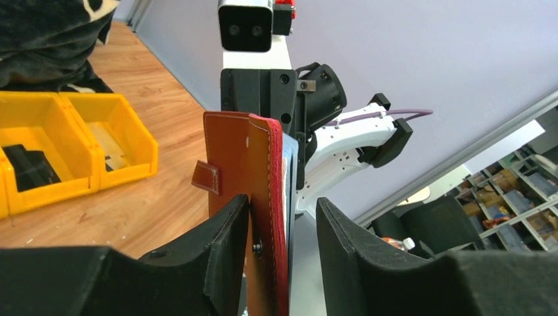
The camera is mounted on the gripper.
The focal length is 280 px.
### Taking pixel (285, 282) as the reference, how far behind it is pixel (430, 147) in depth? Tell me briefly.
Close to 0.695 m.

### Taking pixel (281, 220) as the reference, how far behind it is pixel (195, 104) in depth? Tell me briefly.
Close to 0.776 m.

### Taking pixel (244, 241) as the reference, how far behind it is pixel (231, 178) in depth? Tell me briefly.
Close to 0.044 m.

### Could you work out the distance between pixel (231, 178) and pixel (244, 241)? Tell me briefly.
The distance is about 0.052 m.

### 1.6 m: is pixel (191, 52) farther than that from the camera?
nope

